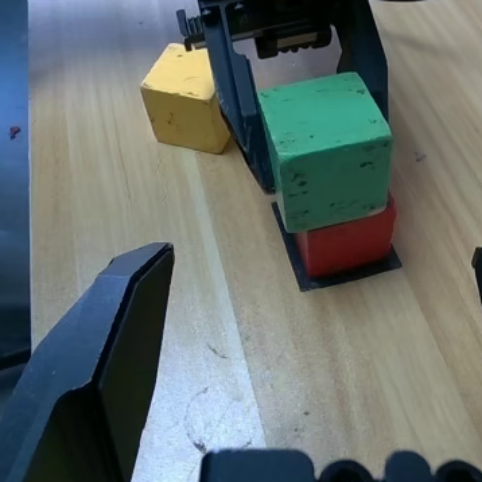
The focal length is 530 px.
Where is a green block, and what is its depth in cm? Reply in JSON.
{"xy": [325, 150], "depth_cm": 17.5}
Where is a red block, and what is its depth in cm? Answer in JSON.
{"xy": [346, 244], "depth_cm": 22.8}
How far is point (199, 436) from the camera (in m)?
0.209
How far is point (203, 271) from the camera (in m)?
0.252
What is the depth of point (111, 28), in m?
0.358
